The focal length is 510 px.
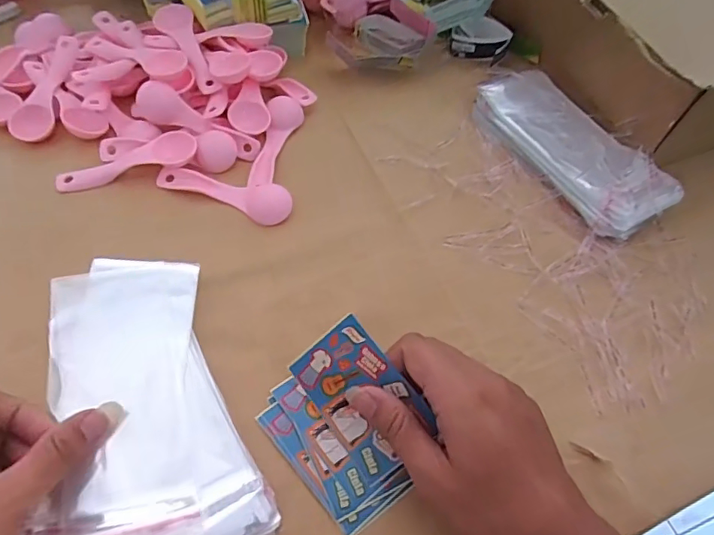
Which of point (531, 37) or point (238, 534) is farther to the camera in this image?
point (531, 37)

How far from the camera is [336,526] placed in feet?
0.98

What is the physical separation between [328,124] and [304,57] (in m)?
0.11

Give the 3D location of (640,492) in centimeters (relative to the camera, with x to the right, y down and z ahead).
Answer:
(17.8, 14.1, 32.0)

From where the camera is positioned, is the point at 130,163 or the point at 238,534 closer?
the point at 238,534

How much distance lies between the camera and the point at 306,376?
0.33 m

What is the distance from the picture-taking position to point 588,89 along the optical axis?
0.49 meters

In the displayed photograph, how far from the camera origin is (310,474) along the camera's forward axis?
31.0 cm

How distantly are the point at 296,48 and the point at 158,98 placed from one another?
0.17m

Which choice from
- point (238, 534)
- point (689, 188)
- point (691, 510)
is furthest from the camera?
point (691, 510)

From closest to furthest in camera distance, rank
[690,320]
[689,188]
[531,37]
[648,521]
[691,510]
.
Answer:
[648,521], [690,320], [531,37], [689,188], [691,510]

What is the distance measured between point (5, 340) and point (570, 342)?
1.282 ft

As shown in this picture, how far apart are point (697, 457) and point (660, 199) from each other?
204 millimetres

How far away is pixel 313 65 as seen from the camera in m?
0.53

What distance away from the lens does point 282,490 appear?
30.7 centimetres

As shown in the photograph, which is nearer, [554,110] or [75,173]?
[75,173]

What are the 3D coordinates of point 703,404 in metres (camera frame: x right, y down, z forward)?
(0.239, 0.095, 0.351)

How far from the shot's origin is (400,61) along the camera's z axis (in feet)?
1.68

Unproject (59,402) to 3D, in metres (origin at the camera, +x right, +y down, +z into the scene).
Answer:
(-0.181, 0.082, 0.310)

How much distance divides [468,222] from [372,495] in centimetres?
22.6

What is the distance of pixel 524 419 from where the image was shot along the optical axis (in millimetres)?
280

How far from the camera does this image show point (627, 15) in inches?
29.65

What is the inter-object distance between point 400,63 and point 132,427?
409 millimetres
